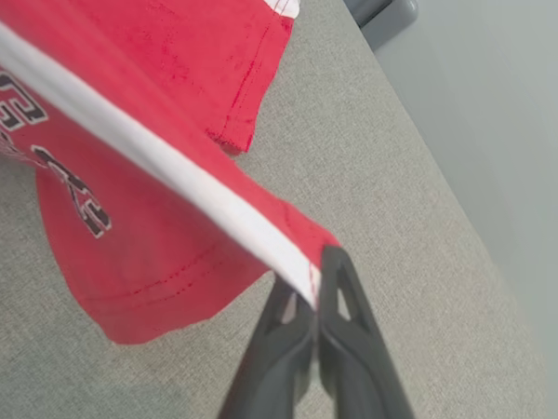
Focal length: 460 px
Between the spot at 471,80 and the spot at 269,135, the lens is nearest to the spot at 269,135.
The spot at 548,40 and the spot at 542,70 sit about 1.4 in from each other.
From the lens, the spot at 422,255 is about 13.7 in away.
